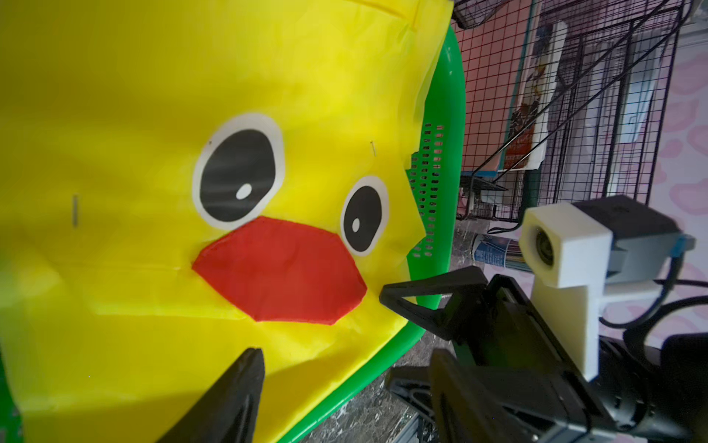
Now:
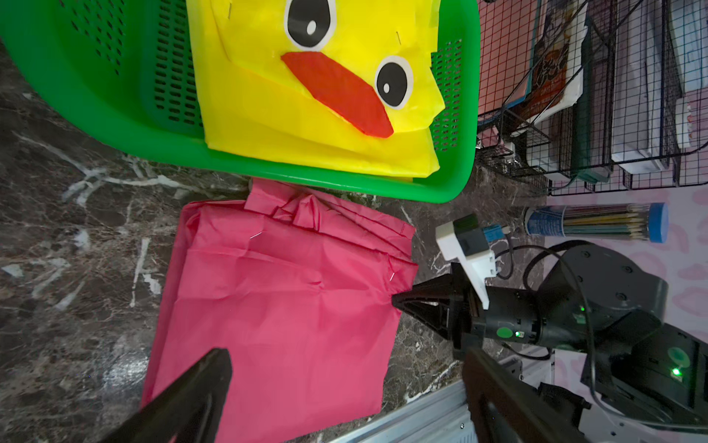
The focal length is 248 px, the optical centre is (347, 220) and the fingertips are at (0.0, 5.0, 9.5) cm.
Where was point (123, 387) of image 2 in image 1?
out of view
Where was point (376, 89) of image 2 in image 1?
[343, 233]
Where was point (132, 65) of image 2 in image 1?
out of view
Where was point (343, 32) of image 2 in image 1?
[296, 176]
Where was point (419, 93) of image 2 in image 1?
[397, 220]
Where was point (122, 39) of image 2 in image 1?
out of view
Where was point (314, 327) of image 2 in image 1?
out of view
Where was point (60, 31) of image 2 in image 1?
out of view
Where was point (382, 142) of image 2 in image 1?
[355, 315]
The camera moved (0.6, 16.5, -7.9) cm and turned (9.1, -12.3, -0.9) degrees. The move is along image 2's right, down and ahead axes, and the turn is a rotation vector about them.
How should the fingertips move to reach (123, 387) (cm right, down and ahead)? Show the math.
Same point in image 1: out of view, so can't triangulate
Estimated depth: about 20.7 cm
Right of the camera: about -18.8 cm
Down from the camera: about 13.1 cm
From the fingertips = (right, down, depth) - fingertips = (-18.8, 13.1, 20.7) - (0.0, 5.0, 9.5) = (-18.8, 8.1, 11.2) cm
Would closing now pinch that exact spot? no
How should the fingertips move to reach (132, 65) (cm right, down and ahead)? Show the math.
Same point in image 1: out of view, so can't triangulate
Estimated depth: about 19.7 cm
Right of the camera: about -17.1 cm
Down from the camera: about -11.6 cm
From the fingertips = (right, down, depth) - fingertips = (-17.1, -11.6, 19.7) - (0.0, 5.0, 9.5) = (-17.1, -16.6, 10.2) cm
Would closing now pinch that exact spot? no
